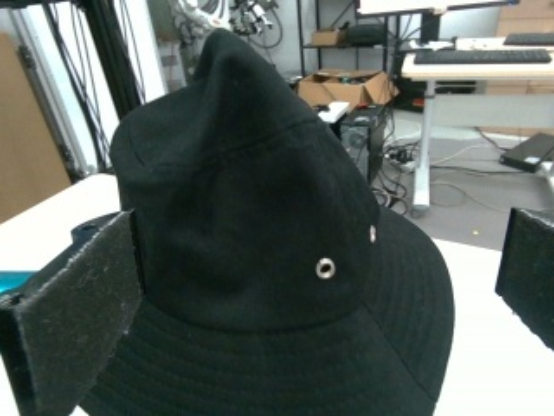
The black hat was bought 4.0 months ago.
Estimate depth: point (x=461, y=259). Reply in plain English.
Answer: The estimated depth of point (x=461, y=259) from the camera is 47.9 centimetres.
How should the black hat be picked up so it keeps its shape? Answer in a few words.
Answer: Pinch the soft top gently.
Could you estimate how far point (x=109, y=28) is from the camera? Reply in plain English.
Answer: In camera coordinates, point (x=109, y=28) has a depth of 130.1 centimetres.
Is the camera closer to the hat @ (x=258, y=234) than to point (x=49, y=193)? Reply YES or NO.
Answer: YES
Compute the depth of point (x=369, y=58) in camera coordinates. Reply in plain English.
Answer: Point (x=369, y=58) appears at a camera distance of 310.5 centimetres.
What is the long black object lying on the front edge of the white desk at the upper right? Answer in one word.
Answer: Keyboard
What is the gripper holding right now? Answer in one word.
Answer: Nothing
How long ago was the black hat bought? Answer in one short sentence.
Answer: The black hat was bought 4.0 months ago.
